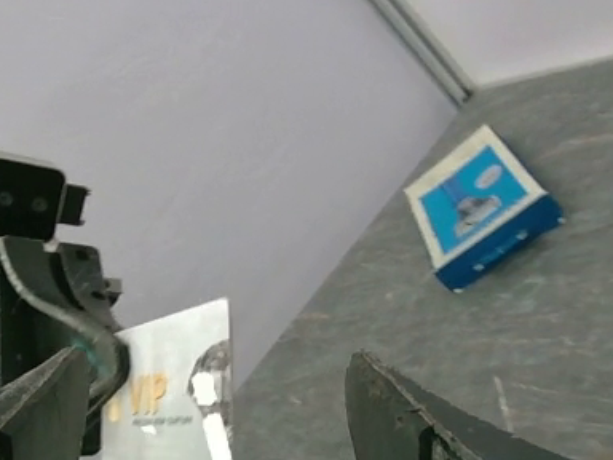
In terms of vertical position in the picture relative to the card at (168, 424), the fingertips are further up.
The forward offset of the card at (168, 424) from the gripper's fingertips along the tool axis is 0.3 inches.
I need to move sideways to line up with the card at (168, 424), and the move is 0.6 inches left.
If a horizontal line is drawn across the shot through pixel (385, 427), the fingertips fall above it.
